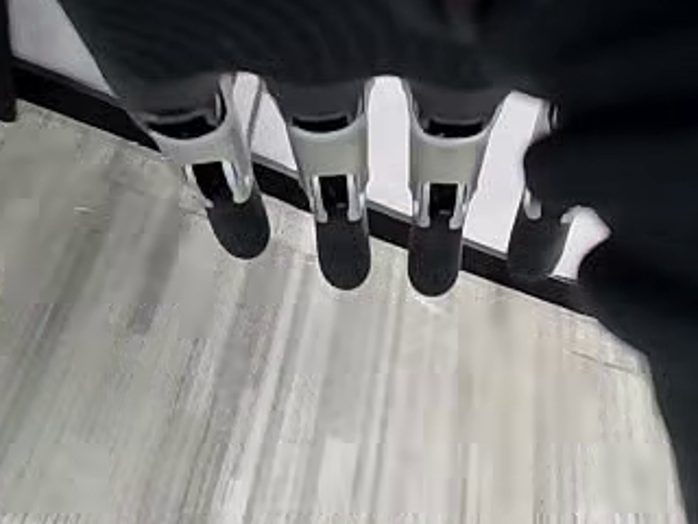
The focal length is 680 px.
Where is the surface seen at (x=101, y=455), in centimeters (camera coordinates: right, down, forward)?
(-22.8, 17.9, 62.8)

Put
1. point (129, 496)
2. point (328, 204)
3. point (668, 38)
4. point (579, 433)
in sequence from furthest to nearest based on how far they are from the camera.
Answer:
point (579, 433), point (129, 496), point (328, 204), point (668, 38)

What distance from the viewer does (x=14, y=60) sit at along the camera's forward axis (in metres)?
0.836

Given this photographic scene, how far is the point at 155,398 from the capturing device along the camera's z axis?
675mm

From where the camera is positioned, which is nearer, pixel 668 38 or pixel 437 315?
pixel 668 38

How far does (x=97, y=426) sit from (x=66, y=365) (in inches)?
2.69

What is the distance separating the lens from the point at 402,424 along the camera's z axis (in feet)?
2.433

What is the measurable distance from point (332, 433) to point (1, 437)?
12.01 inches

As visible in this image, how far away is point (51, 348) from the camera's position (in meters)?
0.672

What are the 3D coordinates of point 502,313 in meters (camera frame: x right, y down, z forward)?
(0.201, 0.067, 0.883)

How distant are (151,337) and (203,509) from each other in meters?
0.187

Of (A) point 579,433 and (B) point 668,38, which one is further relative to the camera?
(A) point 579,433

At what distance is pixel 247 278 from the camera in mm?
785

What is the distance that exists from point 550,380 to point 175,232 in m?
0.488

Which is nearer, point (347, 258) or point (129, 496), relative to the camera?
point (347, 258)

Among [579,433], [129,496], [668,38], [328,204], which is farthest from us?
[579,433]

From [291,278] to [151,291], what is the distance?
0.154 metres

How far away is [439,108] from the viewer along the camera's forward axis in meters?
0.125

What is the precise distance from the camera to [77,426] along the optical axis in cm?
63.7

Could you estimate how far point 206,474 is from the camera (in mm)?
646

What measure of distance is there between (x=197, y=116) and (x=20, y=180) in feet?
2.363

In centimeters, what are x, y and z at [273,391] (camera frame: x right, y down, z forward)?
(-8.0, 13.8, 71.5)

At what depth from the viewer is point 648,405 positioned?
87.4 cm
